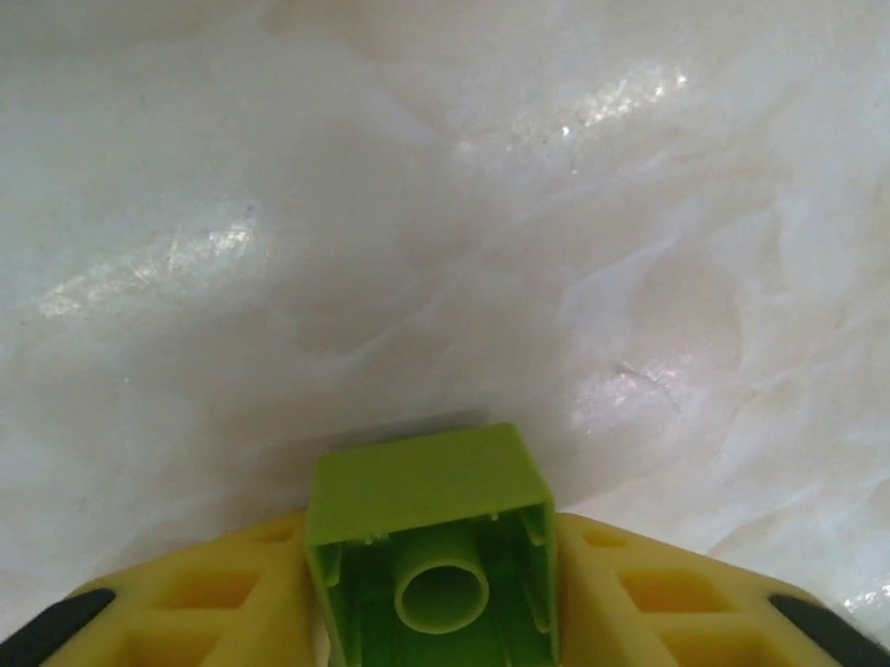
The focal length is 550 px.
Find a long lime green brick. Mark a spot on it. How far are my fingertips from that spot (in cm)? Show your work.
Where the fingertips would meet: at (440, 537), depth ≈ 9.4 cm
Long lime green brick: at (431, 548), depth ≈ 7.7 cm
Ahead = object depth − fingertip depth = 7.7 − 9.4 = -1.7 cm
Right of the fingertips ≈ -0.1 cm
Down from the fingertips ≈ -0.5 cm
Distance = √(ahead² + right² + down²) = √((-1.7)² + (-0.1)² + (-0.5)²) = 1.8 cm
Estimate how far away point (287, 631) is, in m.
0.07
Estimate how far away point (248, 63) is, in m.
0.07
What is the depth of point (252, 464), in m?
0.09
